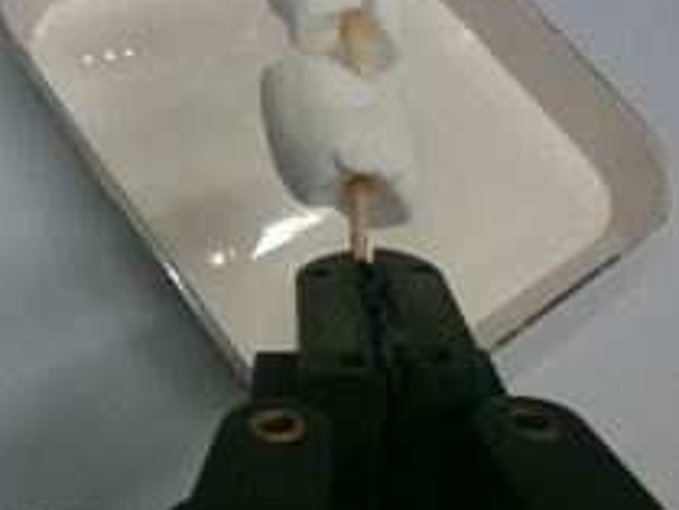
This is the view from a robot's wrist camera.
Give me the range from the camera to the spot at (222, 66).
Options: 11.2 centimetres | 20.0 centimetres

20.0 centimetres

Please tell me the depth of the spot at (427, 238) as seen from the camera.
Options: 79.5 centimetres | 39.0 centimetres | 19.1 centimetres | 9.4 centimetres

19.1 centimetres

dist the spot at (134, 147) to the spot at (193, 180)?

1.7 centimetres.

